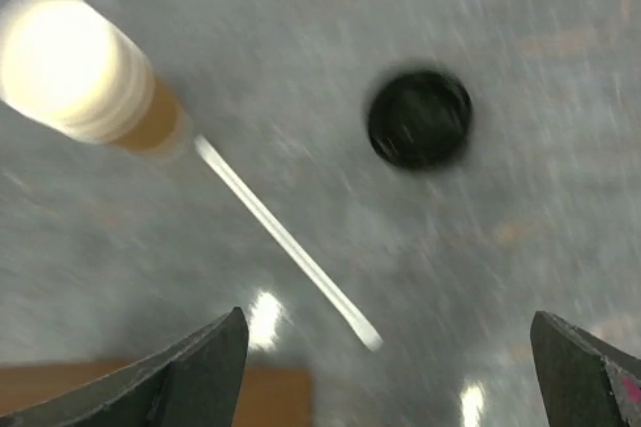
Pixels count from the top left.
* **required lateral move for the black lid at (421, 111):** right
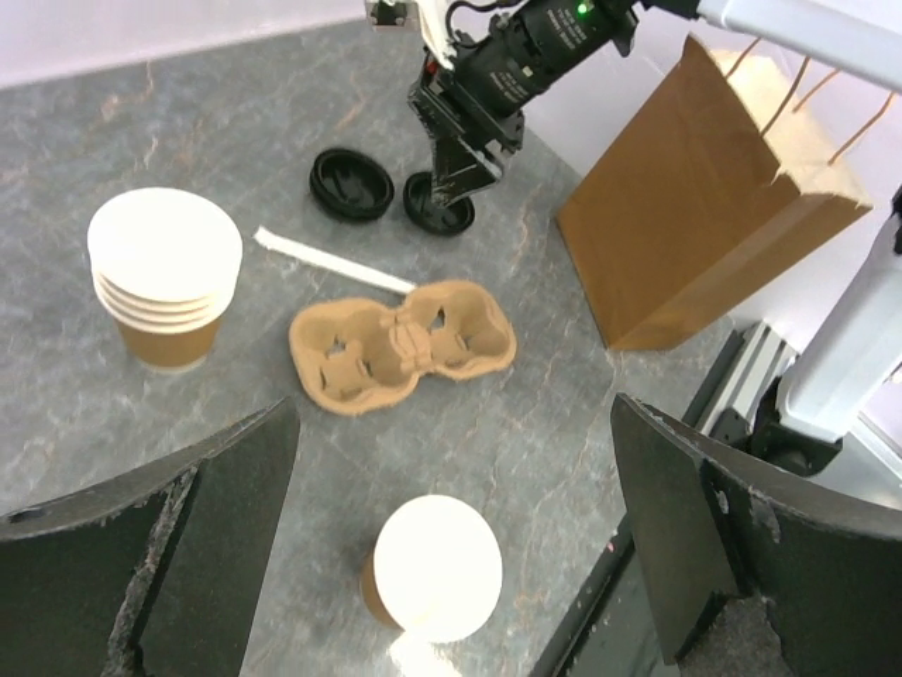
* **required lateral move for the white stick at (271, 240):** left
